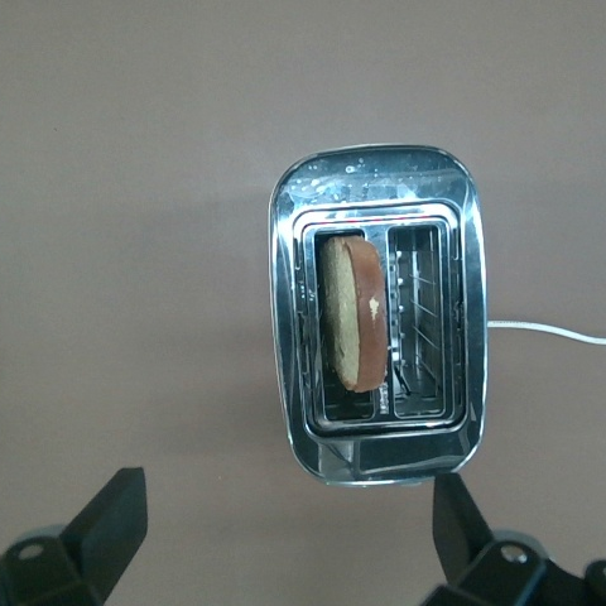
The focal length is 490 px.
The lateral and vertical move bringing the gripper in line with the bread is 0.03 m right and 0.06 m up.
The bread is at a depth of 0.31 m.
